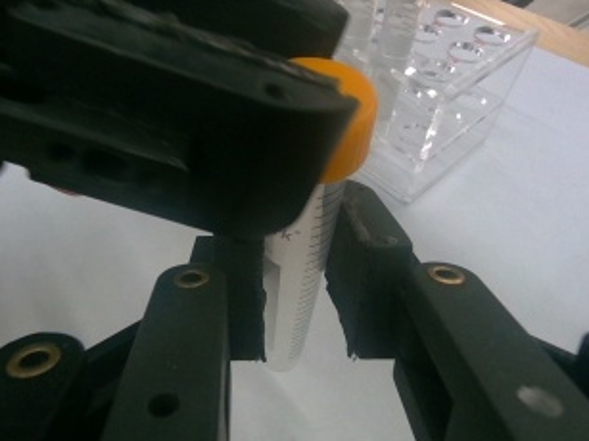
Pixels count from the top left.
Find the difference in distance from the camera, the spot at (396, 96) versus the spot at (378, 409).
Around 3.8 cm

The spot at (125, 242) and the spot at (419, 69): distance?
Around 16.8 cm

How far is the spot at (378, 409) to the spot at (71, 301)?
Around 14.5 cm

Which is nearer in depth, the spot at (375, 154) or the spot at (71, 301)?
The spot at (71, 301)

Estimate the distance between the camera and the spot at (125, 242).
Around 21.2 cm

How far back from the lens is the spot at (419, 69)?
Around 19.9 cm

